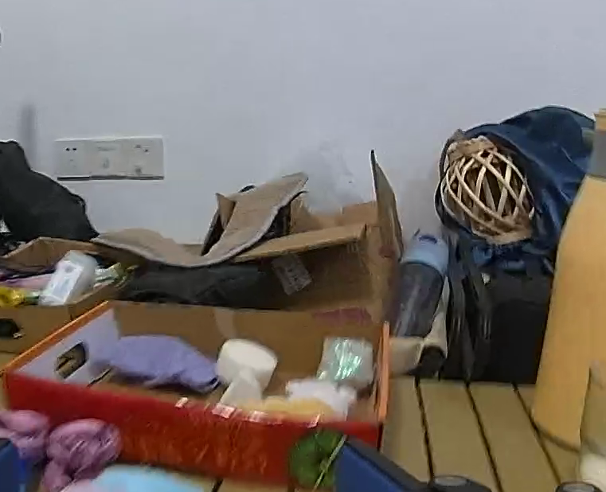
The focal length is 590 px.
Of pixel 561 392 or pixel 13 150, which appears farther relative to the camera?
pixel 13 150

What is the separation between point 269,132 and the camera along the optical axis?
46.70 inches

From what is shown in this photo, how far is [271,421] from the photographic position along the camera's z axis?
1.378ft

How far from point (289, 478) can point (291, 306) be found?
0.422m

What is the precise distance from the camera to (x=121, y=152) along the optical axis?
1221 millimetres

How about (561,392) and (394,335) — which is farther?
(394,335)

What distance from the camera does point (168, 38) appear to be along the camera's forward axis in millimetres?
1164

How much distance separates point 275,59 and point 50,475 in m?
0.948

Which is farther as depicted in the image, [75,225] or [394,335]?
[75,225]

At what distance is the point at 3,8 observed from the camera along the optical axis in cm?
116.9

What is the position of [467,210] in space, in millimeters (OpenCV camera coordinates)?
(292, -66, 1020)

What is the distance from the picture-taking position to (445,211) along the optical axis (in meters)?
1.070

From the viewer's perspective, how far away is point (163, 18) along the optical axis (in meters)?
1.155

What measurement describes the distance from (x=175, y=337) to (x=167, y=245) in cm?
24.9

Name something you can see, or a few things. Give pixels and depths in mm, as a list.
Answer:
- counter (458, 451): 502 mm

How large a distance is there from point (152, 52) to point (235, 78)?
0.606 feet

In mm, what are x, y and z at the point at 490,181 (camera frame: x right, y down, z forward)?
(332, -117, 1002)

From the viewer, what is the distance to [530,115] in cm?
100.3
